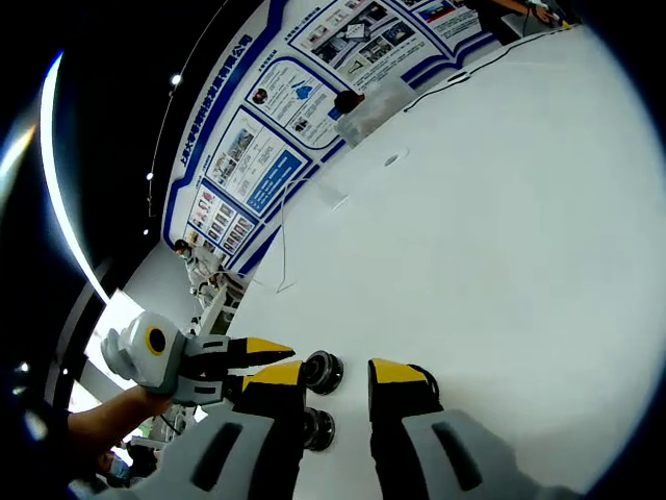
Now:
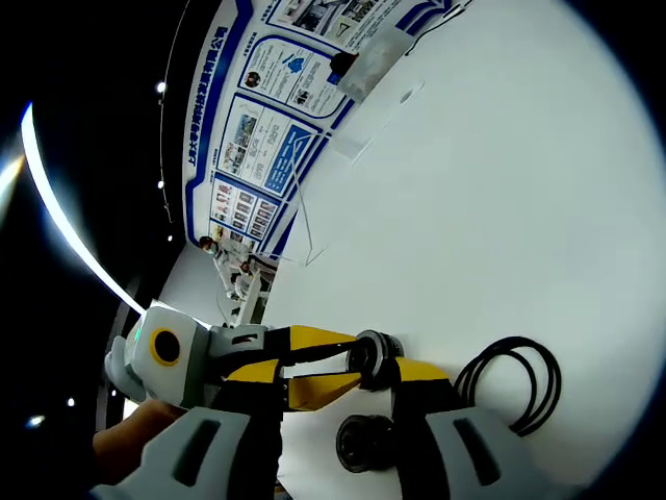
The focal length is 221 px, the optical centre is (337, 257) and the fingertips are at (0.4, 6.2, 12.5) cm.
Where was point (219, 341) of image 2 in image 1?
[192, 343]
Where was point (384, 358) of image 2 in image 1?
[329, 372]
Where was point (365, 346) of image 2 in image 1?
[317, 361]
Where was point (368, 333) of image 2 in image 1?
[321, 353]
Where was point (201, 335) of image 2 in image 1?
[180, 337]
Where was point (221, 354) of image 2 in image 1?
[193, 354]
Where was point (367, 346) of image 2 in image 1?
[319, 361]
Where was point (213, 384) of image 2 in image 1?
[185, 377]
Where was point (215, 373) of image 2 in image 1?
[189, 368]
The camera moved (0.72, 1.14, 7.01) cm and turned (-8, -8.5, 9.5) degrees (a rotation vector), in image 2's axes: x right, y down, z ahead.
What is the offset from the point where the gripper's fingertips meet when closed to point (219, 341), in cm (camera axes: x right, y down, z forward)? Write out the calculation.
In image 1: (192, 343)
Lens distortion: too large to triangulate
Estimated depth ~ 16.2 cm
Right of the camera ~ -10.3 cm
Down from the camera ~ 7.2 cm
Offset = (right, down, depth) - fingertips = (-10.3, 7.2, 16.2) - (0.4, 6.2, 12.5) = (-10.7, 1.0, 3.7) cm
If I closed now, would that point be between the fingertips? no
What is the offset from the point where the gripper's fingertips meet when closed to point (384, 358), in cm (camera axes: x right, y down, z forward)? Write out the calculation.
In image 1: (329, 372)
Lens distortion: too large to triangulate
Estimated depth ~ 12.0 cm
Right of the camera ~ 2.8 cm
Down from the camera ~ 6.0 cm
Offset = (right, down, depth) - fingertips = (2.8, 6.0, 12.0) - (0.4, 6.2, 12.5) = (2.4, -0.2, -0.5) cm
If I closed now, would that point be between the fingertips? maybe
